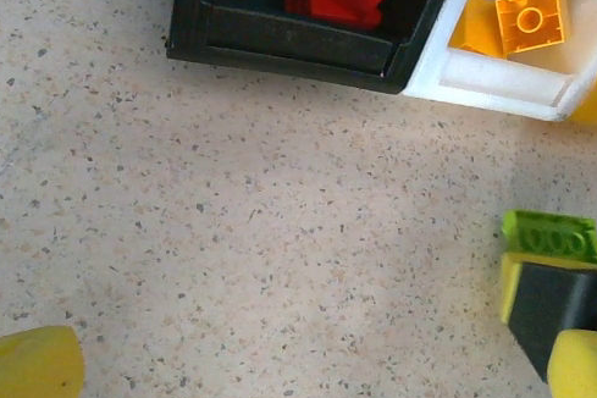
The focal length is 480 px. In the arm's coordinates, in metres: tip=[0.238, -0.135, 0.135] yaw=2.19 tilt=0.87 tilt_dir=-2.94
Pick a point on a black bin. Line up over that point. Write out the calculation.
Black bin: pixel (216, 27)
Going straight down, the gripper lands at: (188, 337)
Error right in the image: about -0.007 m (measured in the arm's xy plane; from this camera angle, the point appears right of the landing spot)
Error up in the image: about 0.126 m
Image right, in the arm's axes = (cos(yaw), sin(yaw)) = (cos(2.19), sin(2.19)) = (-0.580, 0.814)
Image up, in the arm's axes = (-sin(yaw), cos(yaw)) = (-0.814, -0.580)
Move = error right * image right + error up * image up = -0.007 * (-0.580, 0.814) + 0.126 * (-0.814, -0.580) = (-0.099, -0.079) m
Goal = tip + move = (0.238, -0.135) + (-0.099, -0.079) = (0.139, -0.214) m
Distance to move = sqrt((-0.099)^2 + (-0.079)^2) = 0.127 m
Lined up already (within 0.02 m)? 0.127 >= 0.02, so no
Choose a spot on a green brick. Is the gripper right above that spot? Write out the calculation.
Green brick: pixel (536, 233)
Going straight down, the gripper lands at: (188, 337)
Error right in the image: about 0.192 m
Error up in the image: about 0.059 m
Image right, in the arm's axes = (cos(yaw), sin(yaw)) = (cos(2.19), sin(2.19)) = (-0.580, 0.814)
Image up, in the arm's axes = (-sin(yaw), cos(yaw)) = (-0.814, -0.580)
Move = error right * image right + error up * image up = 0.192 * (-0.580, 0.814) + 0.059 * (-0.814, -0.580) = (-0.159, 0.122) m
Goal = tip + move = (0.238, -0.135) + (-0.159, 0.122) = (0.079, -0.013) m
Distance to move = sqrt((-0.159)^2 + 0.122^2) = 0.200 m
Lined up (within 0.02 m)? 0.200 >= 0.02, so no
